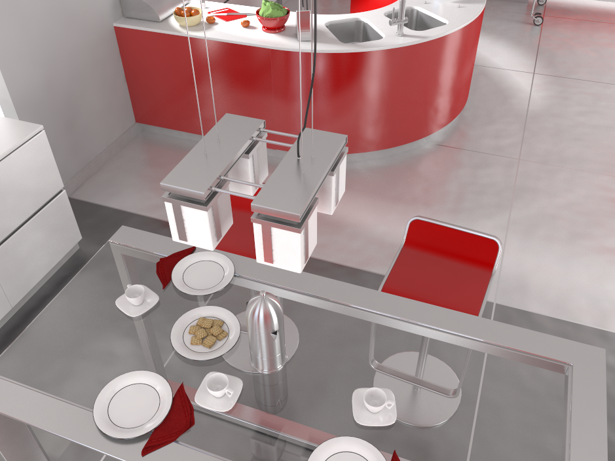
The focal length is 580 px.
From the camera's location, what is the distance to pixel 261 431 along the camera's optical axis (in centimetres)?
155

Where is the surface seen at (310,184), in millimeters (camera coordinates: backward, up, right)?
(-1151, 90, 5)

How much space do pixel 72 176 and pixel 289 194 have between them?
3315 mm

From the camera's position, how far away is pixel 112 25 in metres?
4.06

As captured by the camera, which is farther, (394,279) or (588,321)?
(588,321)

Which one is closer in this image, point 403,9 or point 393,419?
point 393,419

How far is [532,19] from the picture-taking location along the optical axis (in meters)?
6.34

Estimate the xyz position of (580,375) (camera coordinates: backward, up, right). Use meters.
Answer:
(-1.67, -0.42, 0.78)

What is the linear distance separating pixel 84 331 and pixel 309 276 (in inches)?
29.2

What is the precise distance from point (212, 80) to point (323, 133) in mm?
2976

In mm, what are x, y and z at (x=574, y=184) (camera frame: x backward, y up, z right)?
(-4045, 320, 1854)

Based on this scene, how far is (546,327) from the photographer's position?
3087mm

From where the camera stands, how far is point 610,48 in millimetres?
5747

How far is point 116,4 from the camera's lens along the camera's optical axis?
13.3 feet

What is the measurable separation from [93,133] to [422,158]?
2391 mm

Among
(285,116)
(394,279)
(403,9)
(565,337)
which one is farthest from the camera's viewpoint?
(285,116)

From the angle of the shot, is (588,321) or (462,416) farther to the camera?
(588,321)

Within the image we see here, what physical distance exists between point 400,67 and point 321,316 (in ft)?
8.13

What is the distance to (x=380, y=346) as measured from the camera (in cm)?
176

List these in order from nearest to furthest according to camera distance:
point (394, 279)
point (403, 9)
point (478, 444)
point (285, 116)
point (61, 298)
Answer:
1. point (478, 444)
2. point (61, 298)
3. point (394, 279)
4. point (403, 9)
5. point (285, 116)

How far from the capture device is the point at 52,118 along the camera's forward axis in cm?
371

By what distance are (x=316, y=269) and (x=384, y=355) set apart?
171cm

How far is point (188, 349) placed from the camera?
68.8 inches
